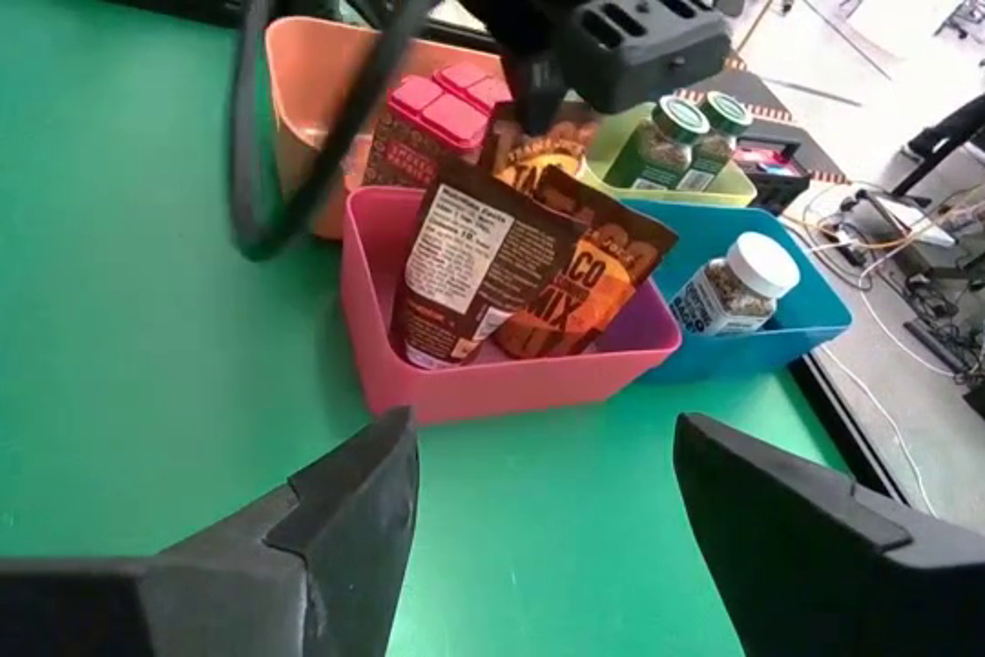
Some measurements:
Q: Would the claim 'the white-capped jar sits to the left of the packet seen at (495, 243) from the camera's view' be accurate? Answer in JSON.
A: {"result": "no"}
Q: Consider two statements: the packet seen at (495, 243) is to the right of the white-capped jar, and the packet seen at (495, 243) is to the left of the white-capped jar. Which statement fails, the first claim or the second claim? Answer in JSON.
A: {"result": "the first claim"}
